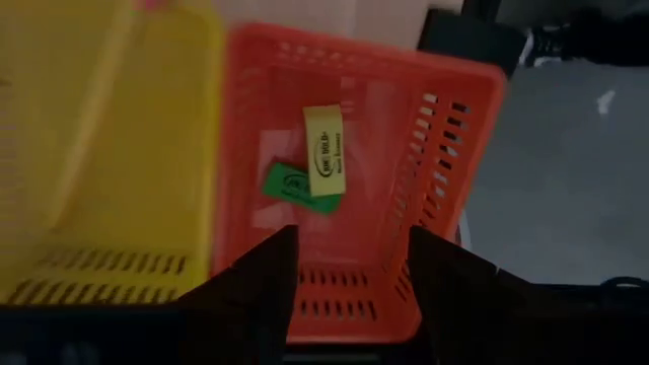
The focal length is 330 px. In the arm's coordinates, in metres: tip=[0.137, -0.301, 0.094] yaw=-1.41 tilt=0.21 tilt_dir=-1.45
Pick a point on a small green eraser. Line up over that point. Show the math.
Small green eraser: at (287, 187)
Going straight down, the gripper lands at: (315, 169)
Offset right in the picture ≈ -0.015 m
Offset up in the picture ≈ -0.013 m
Picture right, in the arm's axes = (cos(yaw), sin(yaw)) = (cos(-1.41), sin(-1.41)) = (0.160, -0.987)
Picture up, in the arm's axes = (-sin(yaw), cos(yaw)) = (0.987, 0.160)
Move = offset right · picture right + offset up · picture up = -0.015 · (0.160, -0.987) + (-0.013) · (0.987, 0.160) = (-0.015, 0.013) m
New position = tip + move = (0.137, -0.301) + (-0.015, 0.013) = (0.122, -0.288) m
Distance to move = √((-0.015)² + 0.013²) = 0.01985 m
Lined up to begin with (within 0.02 m)? 0.01985 < 0.02, so yes
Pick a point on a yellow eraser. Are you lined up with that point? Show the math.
Yellow eraser: at (322, 117)
Going straight down, the gripper lands at: (315, 169)
Offset right in the picture ≈ 0.004 m
Offset up in the picture ≈ 0.030 m
Picture right, in the arm's axes = (cos(yaw), sin(yaw)) = (cos(-1.41), sin(-1.41)) = (0.160, -0.987)
Picture up, in the arm's axes = (-sin(yaw), cos(yaw)) = (0.987, 0.160)
Move = offset right · picture right + offset up · picture up = 0.004 · (0.160, -0.987) + 0.030 · (0.987, 0.160) = (0.030, 0.001) m
New position = tip + move = (0.137, -0.301) + (0.030, 0.001) = (0.167, -0.300) m
Distance to move = √(0.030² + 0.001²) = 0.030 m
Lined up (within 0.02 m)? 0.030 ≥ 0.02, so no
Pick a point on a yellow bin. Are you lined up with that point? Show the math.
Yellow bin: at (112, 62)
Going straight down, the gripper lands at: (315, 169)
Offset right in the picture ≈ -0.099 m
Offset up in the picture ≈ 0.059 m
Picture right, in the arm's axes = (cos(yaw), sin(yaw)) = (cos(-1.41), sin(-1.41)) = (0.160, -0.987)
Picture up, in the arm's axes = (-sin(yaw), cos(yaw)) = (0.987, 0.160)
Move = offset right · picture right + offset up · picture up = -0.099 · (0.160, -0.987) + 0.059 · (0.987, 0.160) = (0.042, 0.107) m
New position = tip + move = (0.137, -0.301) + (0.042, 0.107) = (0.179, -0.194) m
Distance to move = √(0.042² + 0.107²) = 0.115 m
Lined up (within 0.02 m)? 0.115 ≥ 0.02, so no
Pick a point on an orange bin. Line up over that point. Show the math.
Orange bin: at (420, 99)
Going straight down, the gripper lands at: (315, 169)
Offset right in the picture ≈ 0.063 m
Offset up in the picture ≈ 0.036 m
Picture right, in the arm's axes = (cos(yaw), sin(yaw)) = (cos(-1.41), sin(-1.41)) = (0.160, -0.987)
Picture up, in the arm's axes = (-sin(yaw), cos(yaw)) = (0.987, 0.160)
Move = offset right · picture right + offset up · picture up = 0.063 · (0.160, -0.987) + 0.036 · (0.987, 0.160) = (0.046, -0.056) m
New position = tip + move = (0.137, -0.301) + (0.046, -0.056) = (0.183, -0.357) m
Distance to move = √(0.046² + (-0.056)²) = 0.072 m
Lined up to begin with (within 0.02 m)? 0.072 ≥ 0.02, so no
